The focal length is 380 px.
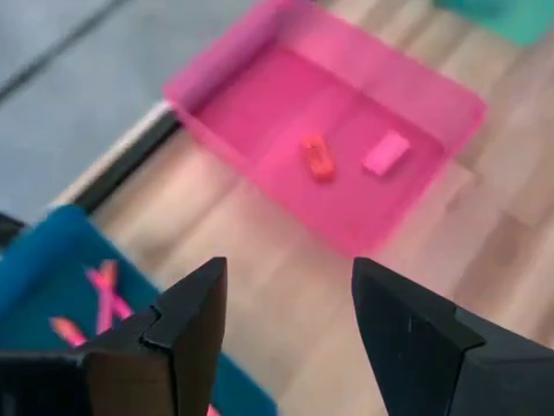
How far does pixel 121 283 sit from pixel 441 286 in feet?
0.986

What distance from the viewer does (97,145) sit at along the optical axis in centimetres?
150.4

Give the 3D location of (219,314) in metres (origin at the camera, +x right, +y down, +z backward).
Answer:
(-0.014, 0.026, -0.091)

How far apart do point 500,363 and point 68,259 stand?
38.8 cm

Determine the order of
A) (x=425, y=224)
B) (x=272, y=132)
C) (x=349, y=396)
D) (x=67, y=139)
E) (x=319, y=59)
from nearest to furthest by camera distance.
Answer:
(x=349, y=396), (x=425, y=224), (x=272, y=132), (x=319, y=59), (x=67, y=139)

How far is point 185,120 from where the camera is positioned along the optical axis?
0.377m

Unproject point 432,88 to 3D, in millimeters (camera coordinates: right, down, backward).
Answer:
(152, -118, -374)

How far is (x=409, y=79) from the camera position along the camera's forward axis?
15.17 inches

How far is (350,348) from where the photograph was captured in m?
0.329

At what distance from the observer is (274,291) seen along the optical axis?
35.0cm

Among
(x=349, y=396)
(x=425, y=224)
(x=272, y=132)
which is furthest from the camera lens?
(x=272, y=132)

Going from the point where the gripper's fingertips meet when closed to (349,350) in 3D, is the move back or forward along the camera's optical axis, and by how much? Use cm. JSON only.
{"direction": "forward", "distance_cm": 21.9}

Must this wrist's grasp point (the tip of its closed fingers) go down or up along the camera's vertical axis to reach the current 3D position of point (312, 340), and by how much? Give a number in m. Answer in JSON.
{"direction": "down", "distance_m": 0.097}

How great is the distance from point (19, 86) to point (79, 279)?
173.5cm

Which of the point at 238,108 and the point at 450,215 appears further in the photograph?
the point at 238,108

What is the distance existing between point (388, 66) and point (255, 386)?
0.333 meters

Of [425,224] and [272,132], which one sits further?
[272,132]

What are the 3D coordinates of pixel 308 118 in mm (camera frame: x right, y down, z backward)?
(35, -101, -424)

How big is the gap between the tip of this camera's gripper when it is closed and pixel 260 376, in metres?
0.247

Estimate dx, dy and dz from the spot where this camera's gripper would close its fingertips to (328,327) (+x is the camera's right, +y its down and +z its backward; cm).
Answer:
(4.0, 8.7, -22.7)

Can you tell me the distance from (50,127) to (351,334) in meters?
1.656

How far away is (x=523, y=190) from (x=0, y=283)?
0.500m

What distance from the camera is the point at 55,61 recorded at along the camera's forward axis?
169.4 centimetres

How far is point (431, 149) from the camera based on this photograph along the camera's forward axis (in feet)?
1.325

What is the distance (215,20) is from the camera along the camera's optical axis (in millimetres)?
1759

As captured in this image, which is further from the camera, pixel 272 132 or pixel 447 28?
pixel 447 28

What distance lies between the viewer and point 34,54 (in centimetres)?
171.4
